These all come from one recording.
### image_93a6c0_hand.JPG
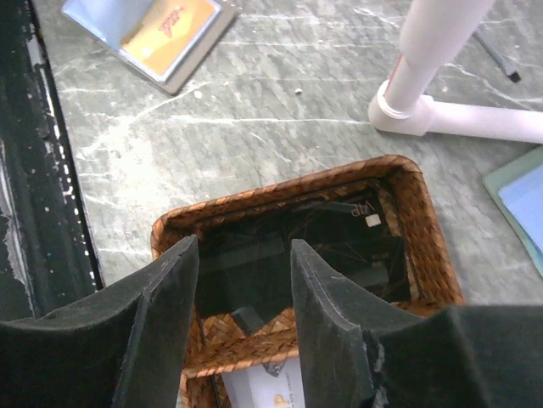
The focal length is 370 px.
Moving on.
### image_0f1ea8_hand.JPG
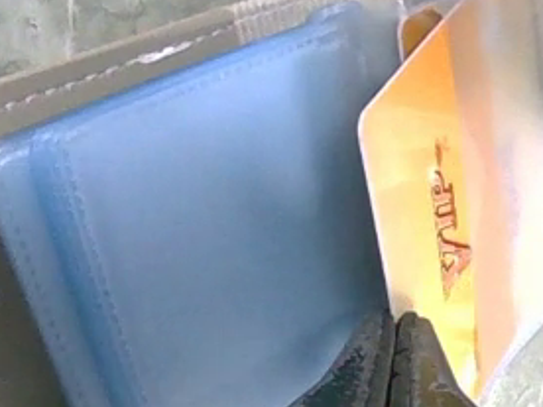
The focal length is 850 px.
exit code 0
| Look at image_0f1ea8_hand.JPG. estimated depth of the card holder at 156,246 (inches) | 5.8 |
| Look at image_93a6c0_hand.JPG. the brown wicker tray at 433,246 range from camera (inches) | 9.9 |
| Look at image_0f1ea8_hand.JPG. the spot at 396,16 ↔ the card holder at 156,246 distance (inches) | 2.6 |
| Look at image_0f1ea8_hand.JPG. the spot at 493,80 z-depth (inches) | 7.1 |
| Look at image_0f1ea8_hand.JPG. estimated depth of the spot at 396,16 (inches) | 6.6 |
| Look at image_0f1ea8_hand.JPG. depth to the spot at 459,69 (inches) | 6.7 |
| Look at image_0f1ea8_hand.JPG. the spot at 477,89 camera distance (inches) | 6.9 |
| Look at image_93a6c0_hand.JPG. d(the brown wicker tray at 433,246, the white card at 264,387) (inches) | 6.9 |
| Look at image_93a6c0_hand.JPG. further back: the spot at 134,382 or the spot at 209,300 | spot at 209,300 |
